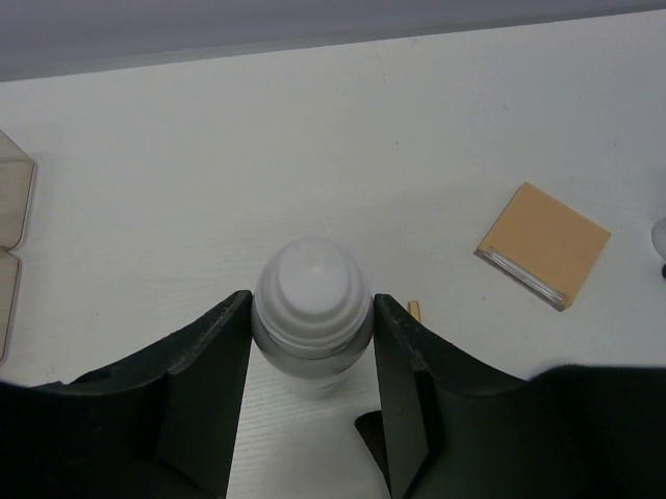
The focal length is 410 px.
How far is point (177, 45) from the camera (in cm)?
35.8
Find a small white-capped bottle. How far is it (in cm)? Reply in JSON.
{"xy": [313, 303], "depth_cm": 10.7}
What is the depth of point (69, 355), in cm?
24.6
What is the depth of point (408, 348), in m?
0.092
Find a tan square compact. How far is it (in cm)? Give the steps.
Location: (545, 244)
Opposite edges: (499, 215), (588, 274)
Apparent size = sqrt((588 - 499)**2 + (274 - 215)**2) = 107 px
True size ~ 6.7 cm
Depth = focal length * true size / apparent size = 410 * 6.7 / 107 = 25.7 cm
